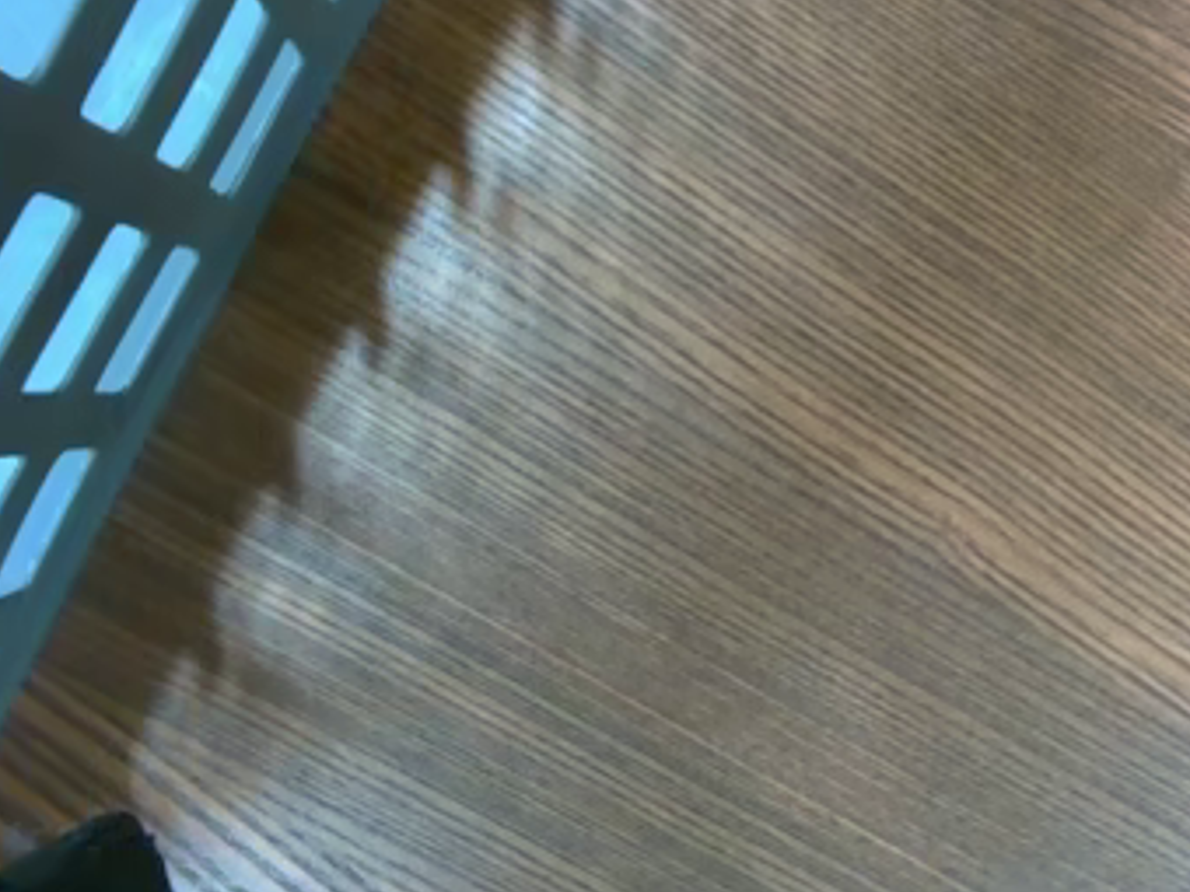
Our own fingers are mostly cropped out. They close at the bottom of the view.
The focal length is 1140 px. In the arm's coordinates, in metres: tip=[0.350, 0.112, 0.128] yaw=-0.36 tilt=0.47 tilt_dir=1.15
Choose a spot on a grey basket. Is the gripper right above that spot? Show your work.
Grey basket: pixel (1, 40)
Where the gripper would land: (734, 648)
Error right in the image ≈ -0.087 m
Error up in the image ≈ 0.085 m
Image right, in the arm's axes = (cos(yaw), sin(yaw)) = (cos(-0.36), sin(-0.36)) = (0.936, -0.352)
Image up, in the arm's axes = (-sin(yaw), cos(yaw)) = (0.352, 0.936)
Move = error right · image right + error up · image up = -0.087 · (0.936, -0.352) + 0.085 · (0.352, 0.936) = (-0.052, 0.110) m
Goal = tip + move = (0.350, 0.112) + (-0.052, 0.110) = (0.298, 0.222) m
Distance to move = √((-0.052)² + 0.110²) = 0.122 m
Lined up (within 0.02 m)? 0.122 ≥ 0.02, so no
